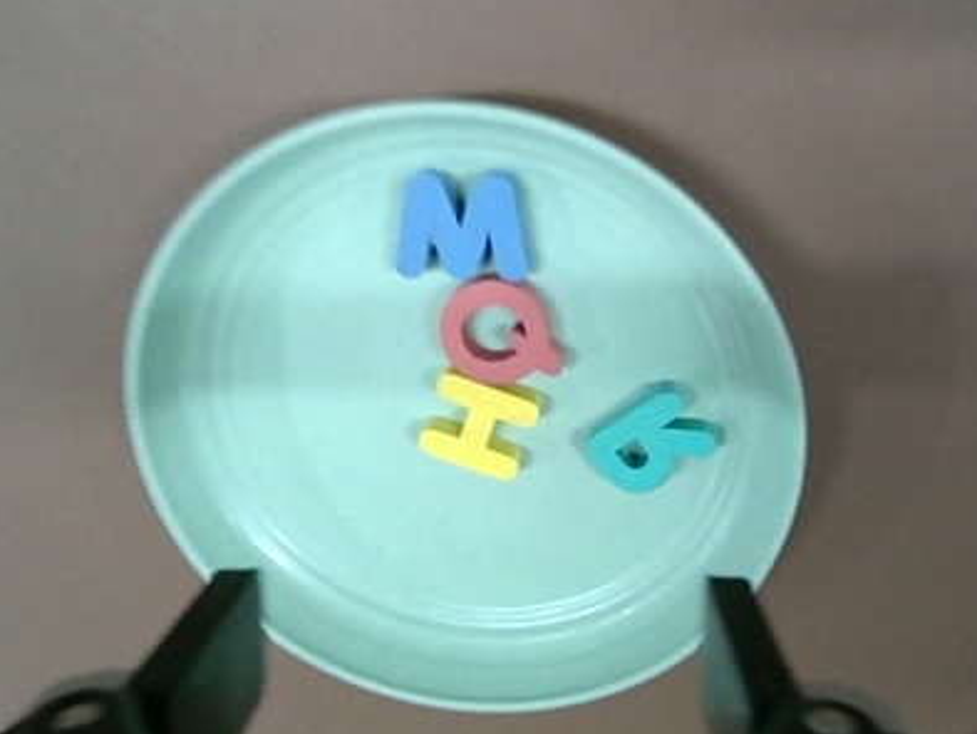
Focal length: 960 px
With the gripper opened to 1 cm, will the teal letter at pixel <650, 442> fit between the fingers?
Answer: No
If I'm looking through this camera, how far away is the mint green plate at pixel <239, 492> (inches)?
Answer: 12.3 in
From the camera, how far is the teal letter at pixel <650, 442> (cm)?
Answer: 29.0 cm
